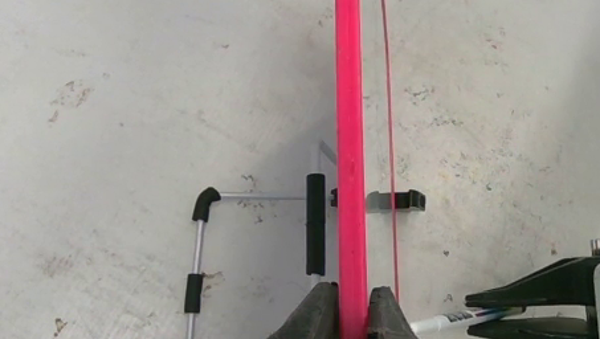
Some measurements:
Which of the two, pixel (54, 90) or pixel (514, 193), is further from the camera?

pixel (514, 193)

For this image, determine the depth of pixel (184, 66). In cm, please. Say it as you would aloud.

forty-five centimetres

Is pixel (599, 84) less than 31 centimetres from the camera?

no

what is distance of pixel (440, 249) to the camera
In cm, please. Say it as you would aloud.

forty-five centimetres

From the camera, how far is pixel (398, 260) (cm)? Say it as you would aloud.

forty-four centimetres

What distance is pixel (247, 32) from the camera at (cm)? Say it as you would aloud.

forty-eight centimetres

